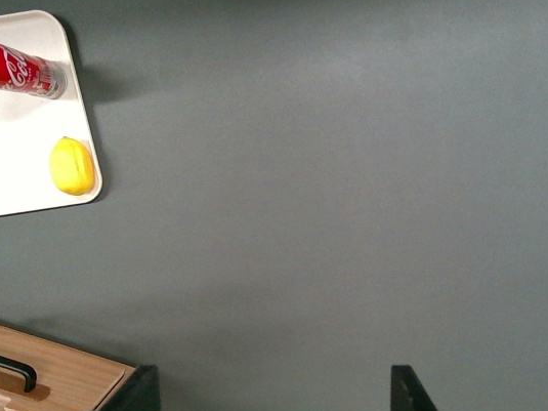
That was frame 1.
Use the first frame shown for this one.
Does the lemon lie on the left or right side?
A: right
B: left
B
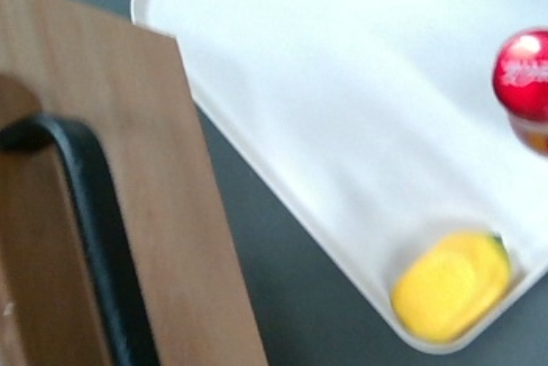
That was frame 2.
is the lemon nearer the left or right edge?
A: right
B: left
A
